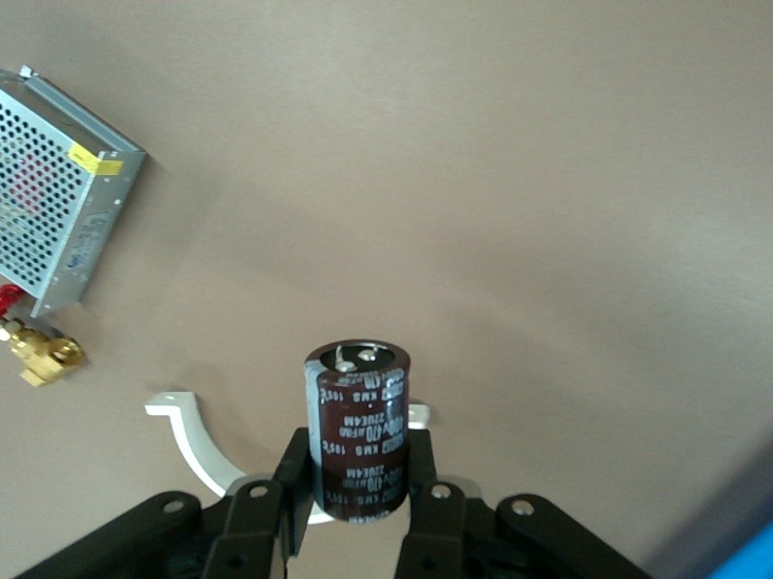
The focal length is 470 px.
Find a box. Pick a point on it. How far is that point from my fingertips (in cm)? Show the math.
Where the fingertips would meet: pixel (360, 471), depth ≈ 16.4 cm
Box: pixel (54, 194), depth ≈ 28.4 cm
Forward = object depth − fingertip depth = 28.4 − 16.4 = 12.0 cm
Right of the fingertips ≈ -19.5 cm
Down from the fingertips ≈ -12.3 cm
Distance = √(forward² + right² + down²) = √(12.0² + (-19.5)² + (-12.3)²) = 26.0 cm
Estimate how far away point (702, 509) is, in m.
0.308
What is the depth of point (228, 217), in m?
0.308
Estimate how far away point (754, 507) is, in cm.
30.1
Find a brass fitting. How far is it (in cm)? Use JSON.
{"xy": [42, 355], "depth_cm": 33.6}
